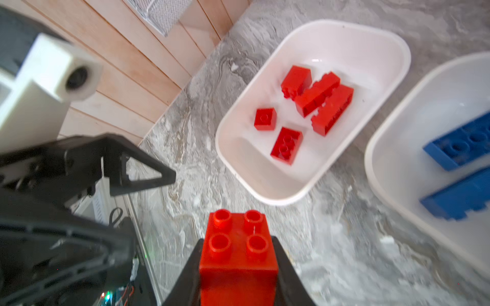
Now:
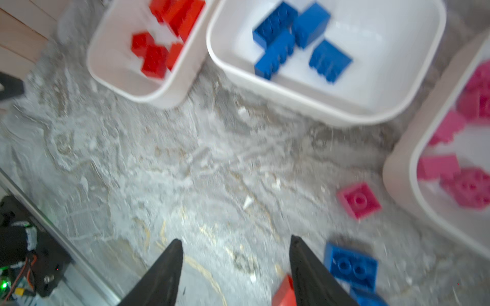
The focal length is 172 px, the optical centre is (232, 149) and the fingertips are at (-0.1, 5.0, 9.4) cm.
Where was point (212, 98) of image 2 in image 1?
[341, 203]
